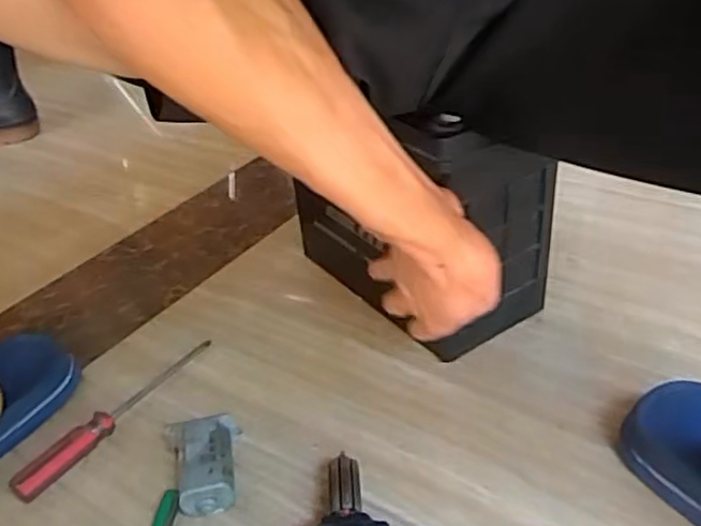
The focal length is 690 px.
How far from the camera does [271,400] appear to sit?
561mm

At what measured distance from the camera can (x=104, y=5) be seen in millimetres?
280

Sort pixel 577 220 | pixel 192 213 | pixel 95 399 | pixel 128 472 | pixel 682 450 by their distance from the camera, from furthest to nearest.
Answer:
pixel 192 213 → pixel 577 220 → pixel 95 399 → pixel 128 472 → pixel 682 450

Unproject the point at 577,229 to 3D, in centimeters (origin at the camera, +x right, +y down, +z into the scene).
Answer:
(23.2, -3.2, 71.1)

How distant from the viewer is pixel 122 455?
0.518 meters

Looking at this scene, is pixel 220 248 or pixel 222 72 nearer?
pixel 222 72

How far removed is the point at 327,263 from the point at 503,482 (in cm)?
31.7

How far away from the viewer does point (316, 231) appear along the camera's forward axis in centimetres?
70.7

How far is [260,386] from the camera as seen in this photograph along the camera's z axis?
0.578 m

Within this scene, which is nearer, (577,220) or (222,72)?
(222,72)

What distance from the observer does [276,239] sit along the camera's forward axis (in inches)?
29.99

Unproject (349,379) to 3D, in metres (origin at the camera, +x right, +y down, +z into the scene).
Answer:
(-0.001, 0.099, 0.572)

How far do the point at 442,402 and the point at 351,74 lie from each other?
0.286 metres

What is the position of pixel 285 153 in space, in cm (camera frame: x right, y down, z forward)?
(-3.4, -5.6, 35.9)

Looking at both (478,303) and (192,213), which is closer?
(478,303)

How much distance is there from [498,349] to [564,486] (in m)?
0.155

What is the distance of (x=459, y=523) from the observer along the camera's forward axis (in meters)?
0.446

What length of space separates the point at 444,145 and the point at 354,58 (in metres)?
0.122

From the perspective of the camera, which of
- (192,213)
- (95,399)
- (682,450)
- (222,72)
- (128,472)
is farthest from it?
(192,213)

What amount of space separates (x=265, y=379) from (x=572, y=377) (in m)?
0.258

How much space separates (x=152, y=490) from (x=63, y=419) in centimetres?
12.0

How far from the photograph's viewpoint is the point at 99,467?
514mm

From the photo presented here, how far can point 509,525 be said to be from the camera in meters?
0.440
